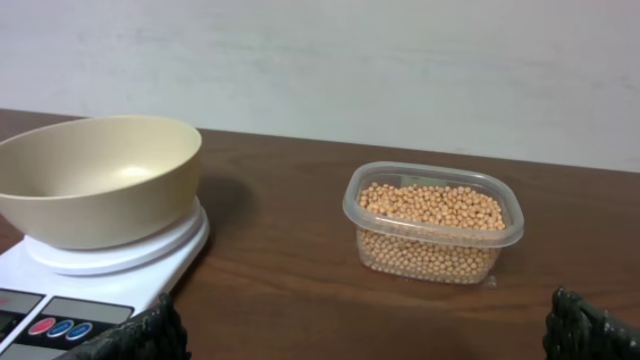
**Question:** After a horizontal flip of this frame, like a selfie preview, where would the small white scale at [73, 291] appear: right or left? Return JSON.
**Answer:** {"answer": "right"}

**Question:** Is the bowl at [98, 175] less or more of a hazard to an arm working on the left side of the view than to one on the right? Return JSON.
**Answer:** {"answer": "more"}

